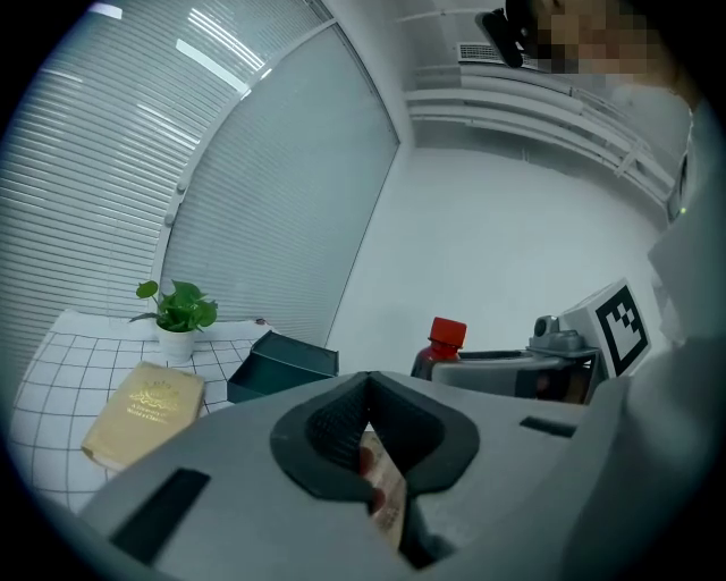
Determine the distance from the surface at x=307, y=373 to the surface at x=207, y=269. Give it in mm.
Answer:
526
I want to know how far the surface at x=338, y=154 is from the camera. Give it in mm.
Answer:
808
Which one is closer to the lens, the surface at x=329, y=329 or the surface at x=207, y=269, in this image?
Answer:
surface at x=207, y=269
